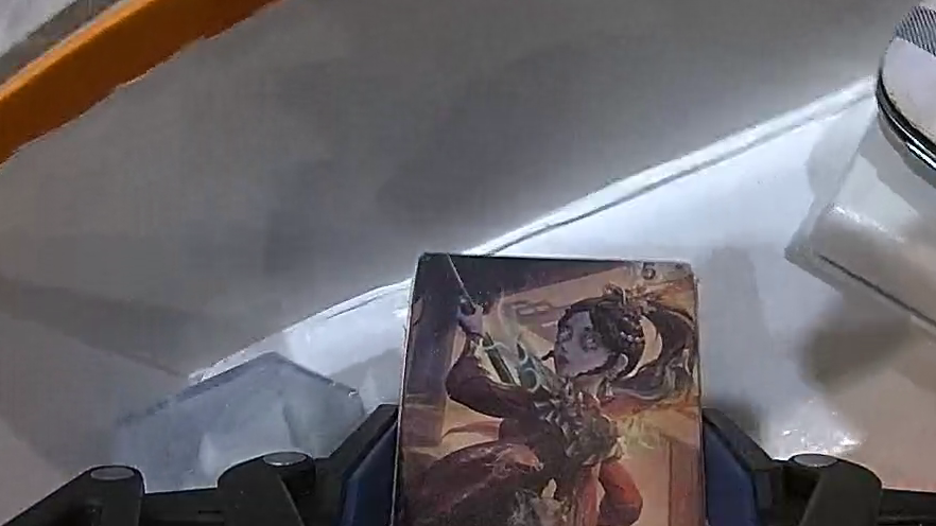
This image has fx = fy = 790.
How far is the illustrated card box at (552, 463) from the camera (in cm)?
12.6
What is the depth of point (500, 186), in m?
0.16
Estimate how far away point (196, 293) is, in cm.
15.4
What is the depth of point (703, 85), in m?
0.16
